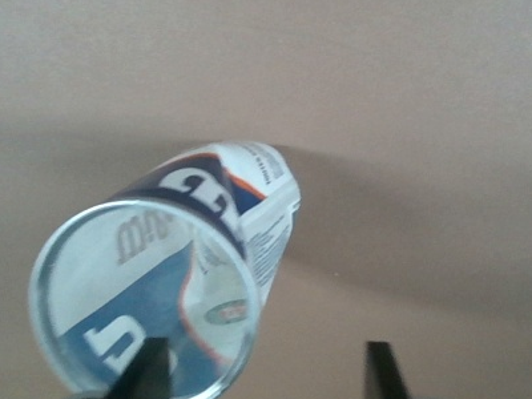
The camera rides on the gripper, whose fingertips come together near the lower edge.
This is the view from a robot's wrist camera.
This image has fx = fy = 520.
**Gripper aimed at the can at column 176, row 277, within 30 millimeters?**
Nope

